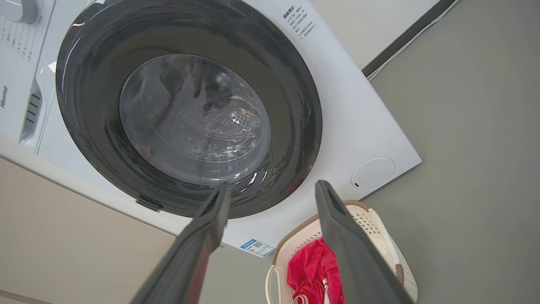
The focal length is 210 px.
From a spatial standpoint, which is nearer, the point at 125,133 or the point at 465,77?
the point at 125,133

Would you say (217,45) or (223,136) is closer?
(217,45)

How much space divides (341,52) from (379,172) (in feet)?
1.12

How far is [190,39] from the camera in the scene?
33.1cm

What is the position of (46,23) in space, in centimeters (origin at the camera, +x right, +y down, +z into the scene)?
(-38.6, -25.2, 33.3)

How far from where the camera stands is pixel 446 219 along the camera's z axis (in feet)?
1.49

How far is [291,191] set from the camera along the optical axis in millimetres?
535

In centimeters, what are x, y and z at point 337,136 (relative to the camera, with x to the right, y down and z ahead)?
(15.7, -7.7, 48.8)

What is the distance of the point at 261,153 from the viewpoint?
1.687 ft

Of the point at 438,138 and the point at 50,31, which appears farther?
the point at 438,138

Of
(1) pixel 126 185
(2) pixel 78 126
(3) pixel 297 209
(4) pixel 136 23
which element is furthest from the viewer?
(3) pixel 297 209

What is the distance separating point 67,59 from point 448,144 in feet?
2.75

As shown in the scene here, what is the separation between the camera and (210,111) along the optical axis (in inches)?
18.73

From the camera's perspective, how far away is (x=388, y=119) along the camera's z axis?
18.48 inches

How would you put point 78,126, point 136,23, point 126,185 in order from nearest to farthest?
point 136,23 → point 78,126 → point 126,185

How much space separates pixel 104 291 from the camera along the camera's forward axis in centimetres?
132.1

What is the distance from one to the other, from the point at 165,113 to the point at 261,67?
0.25 m

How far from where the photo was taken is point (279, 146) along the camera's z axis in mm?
468

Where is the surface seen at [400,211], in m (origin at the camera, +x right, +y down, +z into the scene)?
(0.339, 0.111, 0.542)

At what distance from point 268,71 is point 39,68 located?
43.9 centimetres

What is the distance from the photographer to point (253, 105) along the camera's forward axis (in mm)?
454

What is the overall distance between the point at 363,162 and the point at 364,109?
0.15 meters

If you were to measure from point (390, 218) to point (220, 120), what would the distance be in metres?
0.50
